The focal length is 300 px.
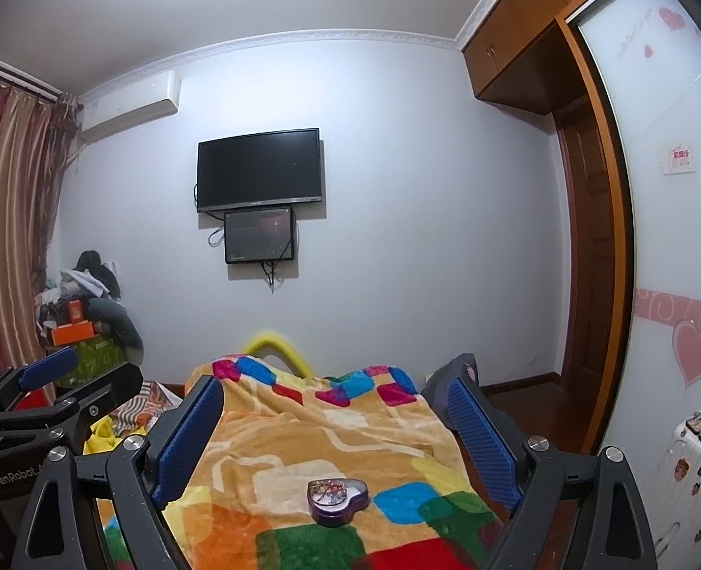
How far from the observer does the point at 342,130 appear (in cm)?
161.7

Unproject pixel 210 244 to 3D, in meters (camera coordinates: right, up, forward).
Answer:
(-0.804, 0.239, 1.619)

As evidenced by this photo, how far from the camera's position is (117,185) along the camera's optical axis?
5.000ft

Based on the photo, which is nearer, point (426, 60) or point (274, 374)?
point (274, 374)

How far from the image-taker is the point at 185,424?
0.09 m

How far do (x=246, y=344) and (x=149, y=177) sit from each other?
125.0 cm

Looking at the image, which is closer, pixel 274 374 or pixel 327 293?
pixel 274 374

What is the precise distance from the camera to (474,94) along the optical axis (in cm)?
163.9

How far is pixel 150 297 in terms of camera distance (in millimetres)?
1609

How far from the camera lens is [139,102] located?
4.431 feet

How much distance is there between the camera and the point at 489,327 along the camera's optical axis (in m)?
1.79

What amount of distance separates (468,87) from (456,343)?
5.641ft

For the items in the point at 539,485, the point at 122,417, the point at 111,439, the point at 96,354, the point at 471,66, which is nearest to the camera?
the point at 539,485

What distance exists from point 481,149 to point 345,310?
4.405 ft

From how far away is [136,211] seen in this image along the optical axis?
155.6 cm

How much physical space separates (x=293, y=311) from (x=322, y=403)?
2.787 ft

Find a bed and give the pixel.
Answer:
(322, 416)

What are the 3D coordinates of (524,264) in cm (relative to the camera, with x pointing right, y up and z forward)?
(115.0, 14.5, 176.8)
